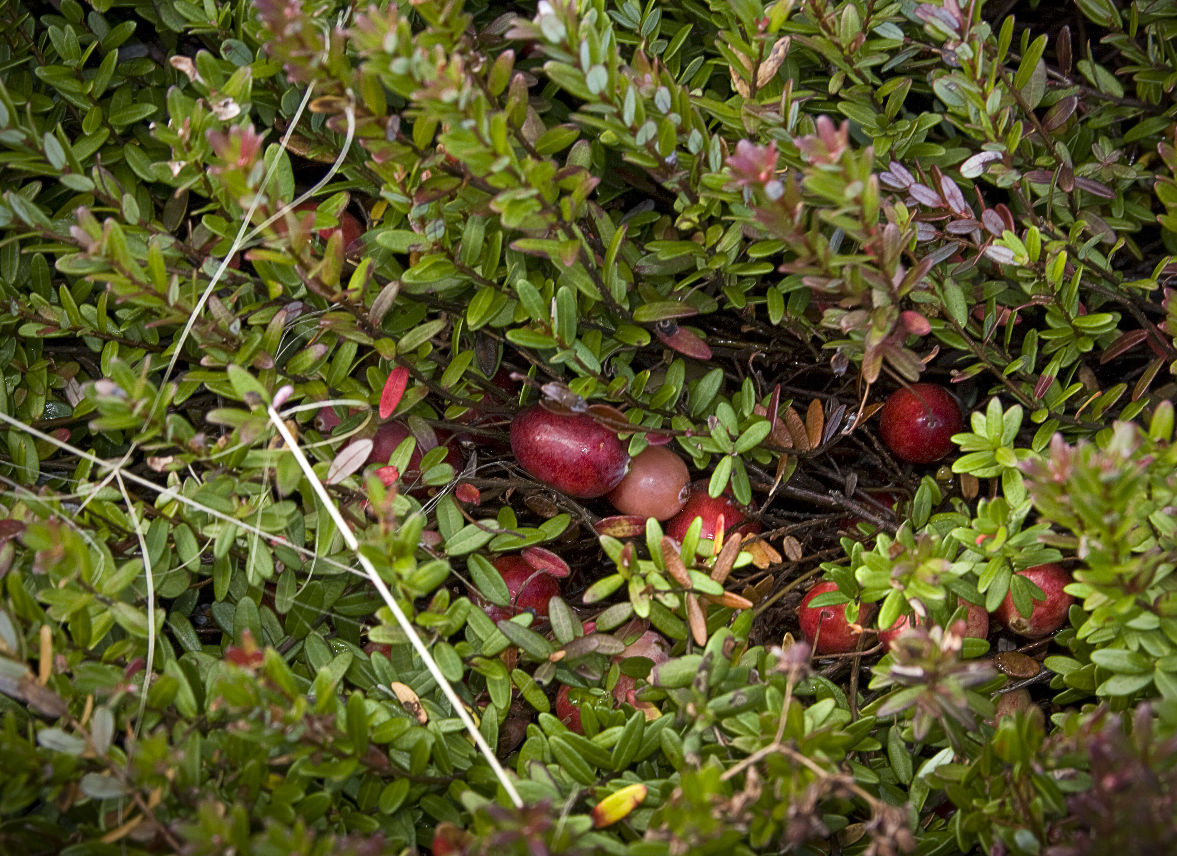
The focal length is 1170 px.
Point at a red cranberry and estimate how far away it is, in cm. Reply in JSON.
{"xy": [568, 452], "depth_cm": 20.9}
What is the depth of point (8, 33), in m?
0.215
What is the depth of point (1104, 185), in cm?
21.2
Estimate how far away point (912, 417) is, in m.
0.218
